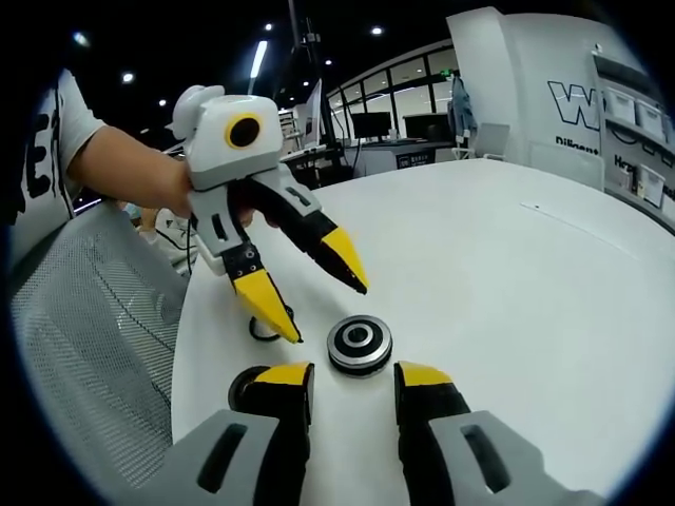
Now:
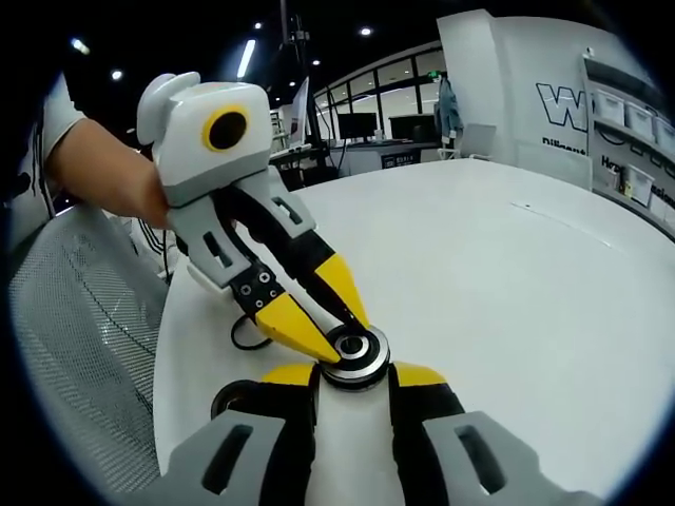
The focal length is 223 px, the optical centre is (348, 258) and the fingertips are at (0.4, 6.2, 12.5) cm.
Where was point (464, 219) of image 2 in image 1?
[473, 220]
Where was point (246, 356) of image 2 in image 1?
[262, 347]
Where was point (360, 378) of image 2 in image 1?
[363, 364]
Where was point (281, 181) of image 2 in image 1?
[291, 175]
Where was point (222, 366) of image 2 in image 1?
[239, 355]
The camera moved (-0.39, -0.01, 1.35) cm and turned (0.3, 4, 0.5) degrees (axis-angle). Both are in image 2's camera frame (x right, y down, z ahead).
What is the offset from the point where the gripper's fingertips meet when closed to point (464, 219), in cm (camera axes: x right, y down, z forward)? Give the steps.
In image 1: (473, 220)
Lens distortion: too large to triangulate
Depth ≈ 29.3 cm
Right of the camera ≈ 17.0 cm
Down from the camera ≈ -5.7 cm
Offset = (right, down, depth) - fingertips = (17.0, -5.7, 29.3) - (0.4, 6.2, 12.5) = (16.6, -11.9, 16.8) cm
Between the fingers? no
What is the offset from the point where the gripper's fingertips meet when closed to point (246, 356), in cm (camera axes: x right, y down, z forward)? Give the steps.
In image 1: (262, 347)
Lens distortion: too large to triangulate
Depth ≈ 14.2 cm
Right of the camera ≈ -7.6 cm
Down from the camera ≈ 7.3 cm
Offset = (right, down, depth) - fingertips = (-7.6, 7.3, 14.2) - (0.4, 6.2, 12.5) = (-8.0, 1.1, 1.7) cm
Between the fingers? no
